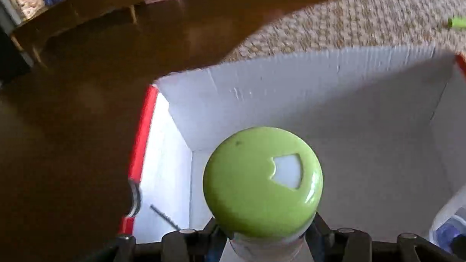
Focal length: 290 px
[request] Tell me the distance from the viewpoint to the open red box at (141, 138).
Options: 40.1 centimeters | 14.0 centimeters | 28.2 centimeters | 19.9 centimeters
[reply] 19.9 centimeters
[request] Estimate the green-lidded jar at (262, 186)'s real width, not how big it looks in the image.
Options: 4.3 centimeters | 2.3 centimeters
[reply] 4.3 centimeters
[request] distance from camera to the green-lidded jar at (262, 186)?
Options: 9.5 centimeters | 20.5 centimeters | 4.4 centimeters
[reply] 9.5 centimeters
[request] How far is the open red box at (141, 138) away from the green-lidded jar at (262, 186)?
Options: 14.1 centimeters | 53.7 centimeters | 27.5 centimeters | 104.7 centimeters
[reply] 14.1 centimeters
